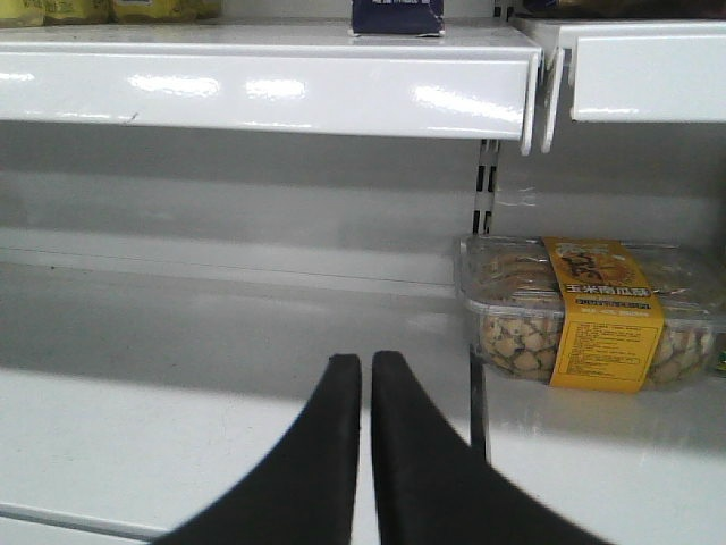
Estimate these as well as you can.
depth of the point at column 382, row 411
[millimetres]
92

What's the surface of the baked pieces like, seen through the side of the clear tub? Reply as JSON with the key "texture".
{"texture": "cracked"}

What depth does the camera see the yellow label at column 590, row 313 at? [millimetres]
438

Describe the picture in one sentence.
A dark two-fingered gripper points at a mostly empty white shelf, with a clear plastic tub of baked snacks on the right and a few packages on the shelf above.

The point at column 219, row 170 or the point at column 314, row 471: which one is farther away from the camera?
point at column 219, row 170

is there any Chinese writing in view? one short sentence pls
Yes, there are Chinese characters on the snack packaging.

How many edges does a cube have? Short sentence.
A cube has 12 edges.

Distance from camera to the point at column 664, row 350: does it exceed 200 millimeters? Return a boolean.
True

